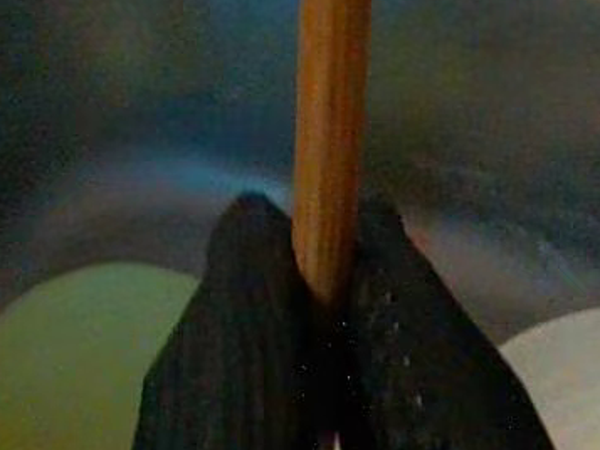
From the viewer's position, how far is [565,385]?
1.026 feet

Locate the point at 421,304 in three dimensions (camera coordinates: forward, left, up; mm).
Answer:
(72, -13, -8)

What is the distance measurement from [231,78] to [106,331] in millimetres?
143

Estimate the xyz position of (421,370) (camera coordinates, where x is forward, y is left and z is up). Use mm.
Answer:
(65, -11, -14)

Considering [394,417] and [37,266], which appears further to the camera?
[37,266]

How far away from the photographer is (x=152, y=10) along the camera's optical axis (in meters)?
0.325

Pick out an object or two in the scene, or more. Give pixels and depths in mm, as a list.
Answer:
- upright chopstick [335, 39]: 72 mm

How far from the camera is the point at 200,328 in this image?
67 millimetres

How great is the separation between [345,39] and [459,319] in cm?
3.2

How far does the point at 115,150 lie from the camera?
1.164 ft

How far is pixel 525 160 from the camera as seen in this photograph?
35.9 centimetres

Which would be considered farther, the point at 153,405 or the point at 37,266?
the point at 37,266

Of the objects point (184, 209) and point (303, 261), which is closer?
point (303, 261)

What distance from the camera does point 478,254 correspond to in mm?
388

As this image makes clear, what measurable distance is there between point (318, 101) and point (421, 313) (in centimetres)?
2.5

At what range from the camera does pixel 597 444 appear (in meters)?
0.297

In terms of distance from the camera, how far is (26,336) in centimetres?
30.6
